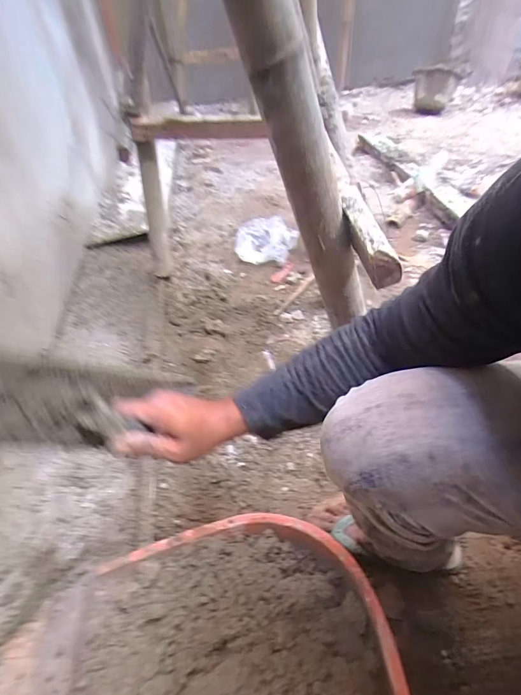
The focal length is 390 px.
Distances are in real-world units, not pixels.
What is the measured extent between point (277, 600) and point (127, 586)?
240 mm

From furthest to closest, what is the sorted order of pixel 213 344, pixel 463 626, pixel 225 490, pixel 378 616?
pixel 213 344 > pixel 225 490 > pixel 463 626 > pixel 378 616

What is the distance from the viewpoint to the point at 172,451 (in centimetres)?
40.0

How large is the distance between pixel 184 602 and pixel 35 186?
1298mm

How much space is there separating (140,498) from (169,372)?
0.332 m

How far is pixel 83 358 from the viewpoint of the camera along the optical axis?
101.3cm

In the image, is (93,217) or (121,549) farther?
(93,217)

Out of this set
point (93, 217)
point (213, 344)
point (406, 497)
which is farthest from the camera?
point (93, 217)

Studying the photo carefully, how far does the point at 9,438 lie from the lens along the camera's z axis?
33.6 cm

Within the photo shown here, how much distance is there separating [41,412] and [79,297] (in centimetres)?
96.4

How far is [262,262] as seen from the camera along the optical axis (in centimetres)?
137.9

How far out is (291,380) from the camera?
1.470 feet

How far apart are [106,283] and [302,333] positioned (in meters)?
0.681

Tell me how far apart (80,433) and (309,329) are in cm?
76.9

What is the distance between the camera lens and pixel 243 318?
1.157m

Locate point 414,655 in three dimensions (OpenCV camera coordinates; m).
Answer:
(0.227, 0.455, 0.570)

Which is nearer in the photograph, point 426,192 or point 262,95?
point 262,95

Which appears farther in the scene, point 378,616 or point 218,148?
point 218,148

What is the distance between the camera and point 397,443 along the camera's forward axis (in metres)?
0.314

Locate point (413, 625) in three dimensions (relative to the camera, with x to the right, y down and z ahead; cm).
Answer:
(23.5, 42.7, 59.2)

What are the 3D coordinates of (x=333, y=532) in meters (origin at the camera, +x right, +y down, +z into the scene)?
(0.127, 0.323, 0.673)

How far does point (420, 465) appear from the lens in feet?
1.015

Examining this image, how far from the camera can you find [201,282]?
1299mm
